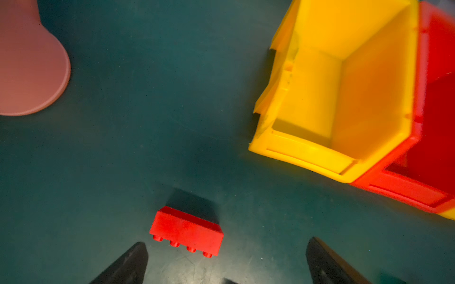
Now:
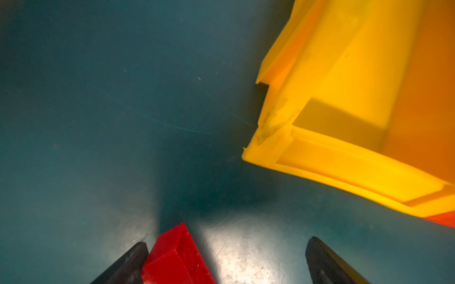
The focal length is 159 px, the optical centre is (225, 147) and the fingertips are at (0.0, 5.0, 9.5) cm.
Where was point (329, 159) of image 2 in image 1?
[292, 147]
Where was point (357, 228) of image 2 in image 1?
[323, 201]
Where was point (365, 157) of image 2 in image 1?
[309, 144]
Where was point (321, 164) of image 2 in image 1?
[289, 150]
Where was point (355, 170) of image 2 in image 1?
[307, 153]
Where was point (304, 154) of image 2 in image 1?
[279, 144]
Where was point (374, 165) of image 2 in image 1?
[315, 148]
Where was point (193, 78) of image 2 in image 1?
[218, 110]
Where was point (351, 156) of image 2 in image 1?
[302, 143]
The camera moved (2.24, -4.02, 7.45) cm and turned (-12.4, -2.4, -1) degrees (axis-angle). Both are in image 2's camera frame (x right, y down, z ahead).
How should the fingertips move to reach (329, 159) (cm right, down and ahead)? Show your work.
In image 1: (292, 147)
Lens distortion: small
Corrected for the turn = (292, 147) rotated by (12.4, 2.4, 1) degrees = (302, 113)
Disparity in y = 113 - 159 = -46 px
Pixels from centre = 113 - 147 = -34 px
Depth = (focal length × move down - pixels from centre × move ahead) / disparity = (159 × (-4.02) - (-34) × 7.45) / (-46) = (-639.18 - (-253.3)) / (-46) = -385.88 / (-46) = 8.4 cm
Right of the camera = (x - centre x) × depth / focal length = (329 - 225) × 8.4 / 159 = 5.5 cm
Down from the camera = (y - centre y) × depth / focal length = (159 - 147) × 8.4 / 159 = 0.6 cm
From the fingertips = (right, down, depth) - fingertips = (5.5, 0.6, 8.4) - (0.0, 5.0, 9.5) = (5.5, -4.4, -1.1) cm
Is that point where the fingertips would close? no
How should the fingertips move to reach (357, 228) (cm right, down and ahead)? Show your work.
In image 1: (323, 201)
Lens distortion: small
Corrected for the turn = (323, 201) rotated by (12.4, 2.4, 1) degrees = (327, 167)
Disparity in y = 167 - 228 = -61 px
Pixels from centre = 167 - 147 = 20 px
Depth = (focal length × move down - pixels from centre × move ahead) / disparity = (159 × (-4.02) - 20 × 7.45) / (-61) = (-639.18 - 149) / (-61) = -788.18 / (-61) = 12.9 cm
Right of the camera ≈ 10.8 cm
Down from the camera ≈ 6.1 cm
From the fingertips = (right, down, depth) - fingertips = (10.8, 6.1, 12.9) - (0.0, 5.0, 9.5) = (10.8, 1.1, 3.4) cm
Is that point where the fingertips would close? no
